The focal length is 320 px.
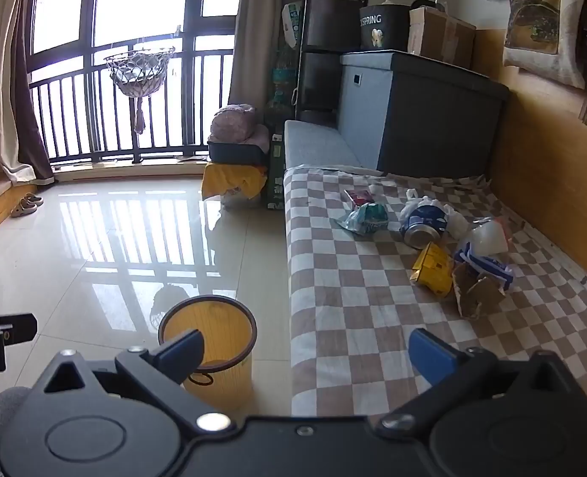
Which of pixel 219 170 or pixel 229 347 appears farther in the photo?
pixel 219 170

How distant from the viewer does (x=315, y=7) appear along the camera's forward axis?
3.843 feet

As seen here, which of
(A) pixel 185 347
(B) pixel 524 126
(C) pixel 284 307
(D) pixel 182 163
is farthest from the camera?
(D) pixel 182 163

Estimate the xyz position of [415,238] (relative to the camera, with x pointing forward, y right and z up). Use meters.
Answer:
(0.535, 0.216, 0.001)

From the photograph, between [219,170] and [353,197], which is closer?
[353,197]

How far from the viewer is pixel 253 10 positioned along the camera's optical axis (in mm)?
1588

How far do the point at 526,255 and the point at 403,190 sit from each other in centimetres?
34.5

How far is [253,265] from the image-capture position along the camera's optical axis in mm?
1380

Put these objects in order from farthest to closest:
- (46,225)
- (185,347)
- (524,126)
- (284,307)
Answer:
(46,225) → (284,307) → (524,126) → (185,347)

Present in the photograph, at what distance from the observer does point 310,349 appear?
0.352 metres

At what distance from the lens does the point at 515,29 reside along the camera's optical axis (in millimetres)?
473

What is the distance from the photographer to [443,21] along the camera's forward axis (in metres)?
0.773

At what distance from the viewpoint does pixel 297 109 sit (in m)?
1.457

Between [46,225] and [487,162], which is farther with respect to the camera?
[46,225]

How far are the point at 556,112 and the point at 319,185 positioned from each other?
24.86 inches

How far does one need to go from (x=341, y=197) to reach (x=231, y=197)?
1.152 meters

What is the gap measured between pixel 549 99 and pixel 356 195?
0.571 m

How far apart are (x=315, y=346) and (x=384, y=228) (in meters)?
0.326

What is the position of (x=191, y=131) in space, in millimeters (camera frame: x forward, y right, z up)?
(2159, -758, 790)

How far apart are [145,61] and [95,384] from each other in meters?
1.876

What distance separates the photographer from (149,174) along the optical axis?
7.212 feet

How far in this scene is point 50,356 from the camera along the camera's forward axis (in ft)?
2.734

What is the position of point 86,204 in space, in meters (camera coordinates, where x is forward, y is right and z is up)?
(1.819, -1.414, 0.248)
